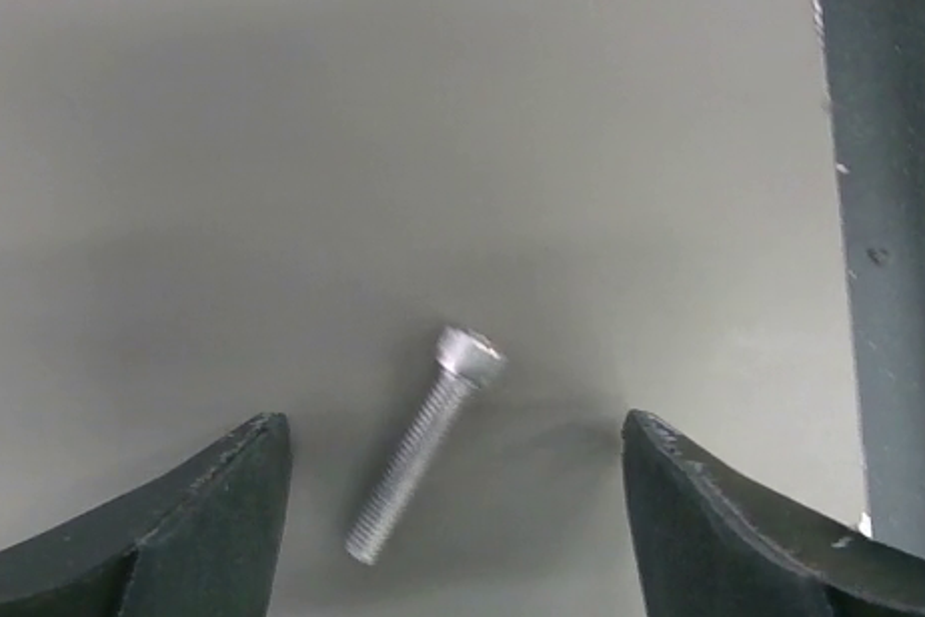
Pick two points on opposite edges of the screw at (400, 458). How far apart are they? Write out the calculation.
Actual size ≈ 4.8 cm
Endpoints: (346, 542), (480, 338)
Apparent size = sqrt((480 - 346)^2 + (542 - 338)^2) = 244 px
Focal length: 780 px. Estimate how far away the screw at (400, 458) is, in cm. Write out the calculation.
Depth = focal length * actual size / apparent size = 780 * 4.8 / 244 = 15.3 cm
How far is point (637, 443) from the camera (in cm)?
13.8
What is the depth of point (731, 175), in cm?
15.0
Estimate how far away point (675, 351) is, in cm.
15.3
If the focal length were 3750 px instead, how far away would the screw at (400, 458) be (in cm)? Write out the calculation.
Depth = focal length * actual size / apparent size = 3750 * 4.8 / 244 = 73.8 cm
